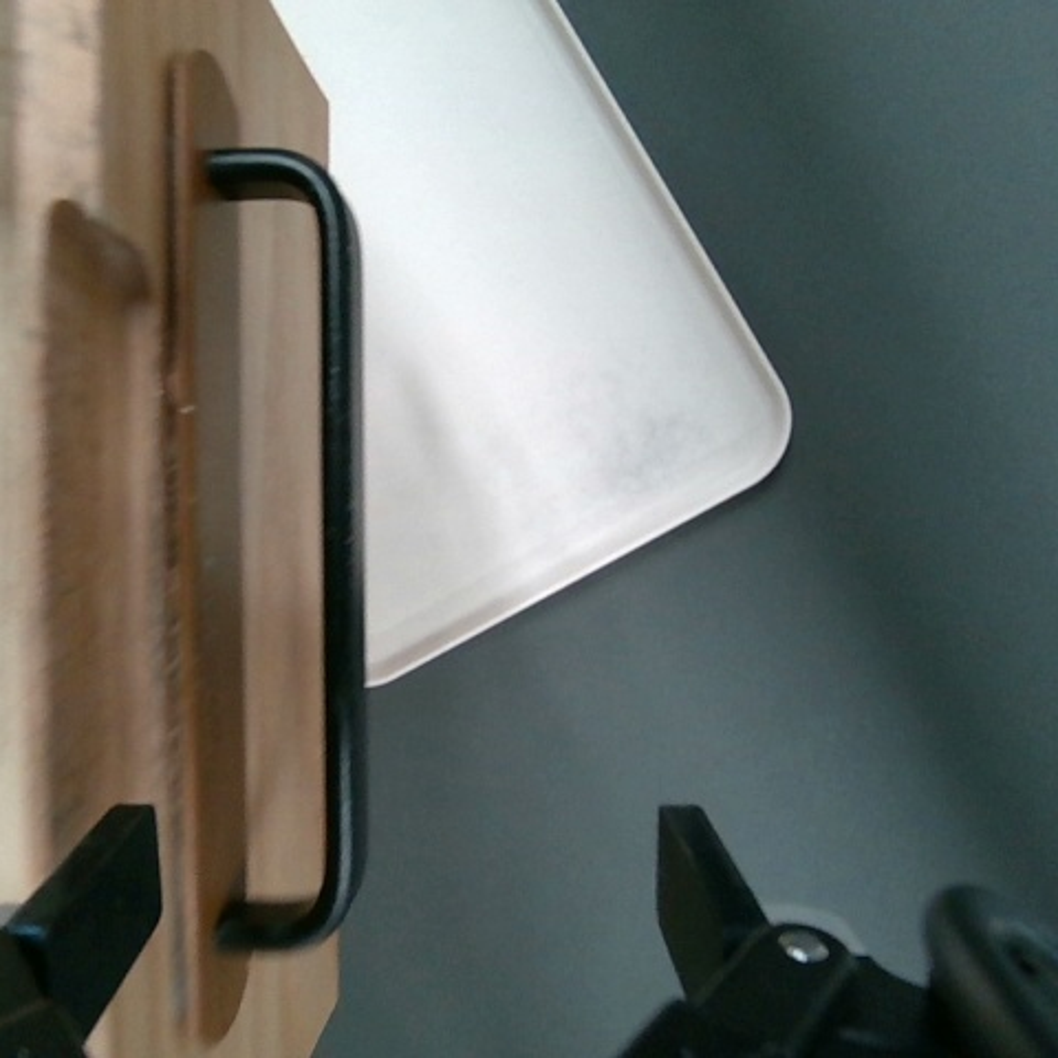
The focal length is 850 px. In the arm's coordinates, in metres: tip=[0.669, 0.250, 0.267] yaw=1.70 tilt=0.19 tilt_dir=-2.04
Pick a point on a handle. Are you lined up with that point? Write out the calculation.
Handle: pixel (342, 552)
Going straight down, the gripper lands at: (522, 621)
Offset right in the picture ≈ -0.014 m
Offset up in the picture ≈ 0.048 m
Picture right, in the arm's axes = (cos(yaw), sin(yaw)) = (cos(1.70), sin(1.70)) = (-0.129, 0.992)
Picture up, in the arm's axes = (-sin(yaw), cos(yaw)) = (-0.992, -0.129)
Move = offset right · picture right + offset up · picture up = -0.014 · (-0.129, 0.992) + 0.048 · (-0.992, -0.129) = (-0.046, -0.020) m
Target = tip + move = (0.669, 0.250) + (-0.046, -0.020) = (0.623, 0.230) m
Length of the move = √((-0.046)² + (-0.020)²) = 0.050 m
Lined up (within 0.02 m)? 0.050 ≥ 0.02, so no
